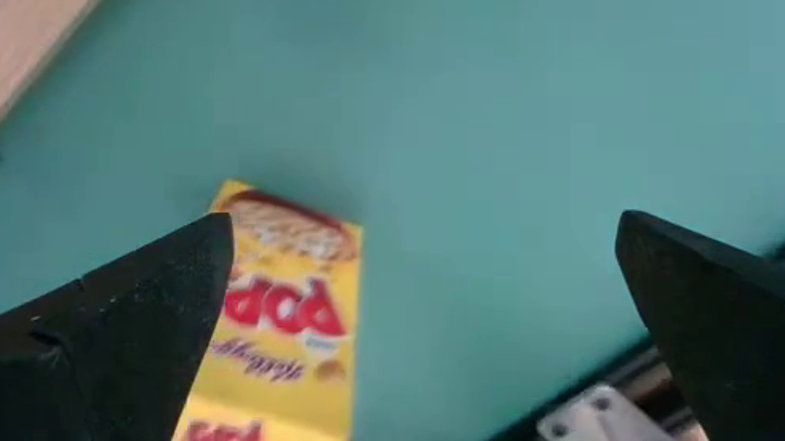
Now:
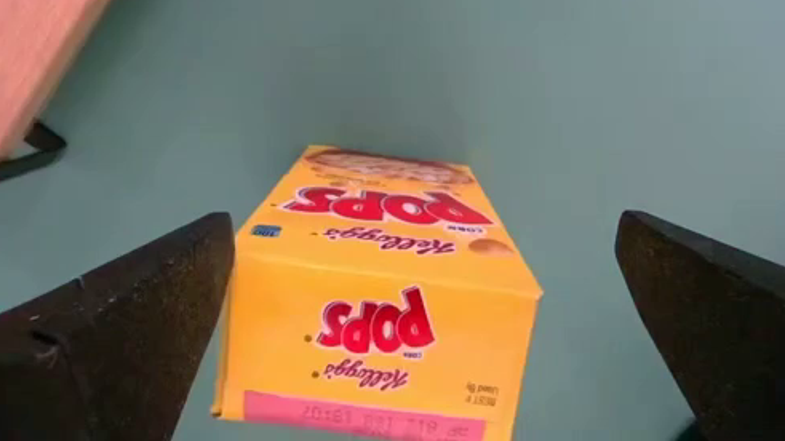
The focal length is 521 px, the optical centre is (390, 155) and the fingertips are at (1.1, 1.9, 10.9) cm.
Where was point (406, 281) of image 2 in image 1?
[252, 417]
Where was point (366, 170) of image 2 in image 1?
[267, 234]
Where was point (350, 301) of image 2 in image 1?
[211, 421]
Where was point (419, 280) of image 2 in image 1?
[262, 416]
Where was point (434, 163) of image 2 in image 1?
[331, 222]
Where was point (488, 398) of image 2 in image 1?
out of view
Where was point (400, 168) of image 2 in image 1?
[297, 231]
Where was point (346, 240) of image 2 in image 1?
[220, 358]
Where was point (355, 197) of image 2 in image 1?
[244, 286]
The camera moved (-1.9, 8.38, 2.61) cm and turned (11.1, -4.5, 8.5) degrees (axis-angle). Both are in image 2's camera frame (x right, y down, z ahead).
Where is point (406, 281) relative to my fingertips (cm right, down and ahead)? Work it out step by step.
Same point in image 1: (252, 417)
Lens distortion: small
With the camera's turn undone = (252, 417) rotated by (-11.1, 4.5, -8.5) degrees = (332, 571)
Shift in y = 571 − 281 = 290 px
Pixels from centre = 571 − 155 = 416 px
Depth = (focal length × move down − pixels from centre × move ahead) / shift = (521 × 8.38 − 416 × 2.61) / 290 = (4365.98 − 1085.76) / 290 = 3280.22 / 290 = 11.3 cm
Right of the camera = (x − centre x) × depth / focal length = (406 − 390) × 11.3 / 521 = 0.3 cm
Down from the camera = (y − centre y) × depth / focal length = (281 − 155) × 11.3 / 521 = 2.7 cm
From the fingertips = (right, down, depth) − fingertips = (0.3, 2.7, 11.3) − (1.1, 1.9, 10.9) = (-0.8, 0.8, 0.4) cm
Would closing now pinch that exact spot? yes
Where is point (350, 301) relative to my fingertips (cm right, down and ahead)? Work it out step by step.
Same point in image 1: (211, 421)
Lens distortion: small
With the camera's turn undone = (211, 421) rotated by (-11.1, 4.5, -8.5) degrees = (288, 580)
Shift in y = 580 − 301 = 279 px
Pixels from centre = 580 − 155 = 425 px
Depth = (focal length × move down − pixels from centre × move ahead) / shift = (521 × 8.38 − 425 × 2.61) / 279 = (4365.98 − 1109.25) / 279 = 3256.73 / 279 = 11.7 cm
Right of the camera = (x − centre x) × depth / focal length = (350 − 390) × 11.7 / 521 = -0.9 cm
Down from the camera = (y − centre y) × depth / focal length = (301 − 155) × 11.7 / 521 = 3.3 cm
From the fingertips = (right, down, depth) − fingertips = (-0.9, 3.3, 11.7) − (1.1, 1.9, 10.9) = (-2.0, 1.4, 0.8) cm
Would closing now pinch that exact spot? maybe
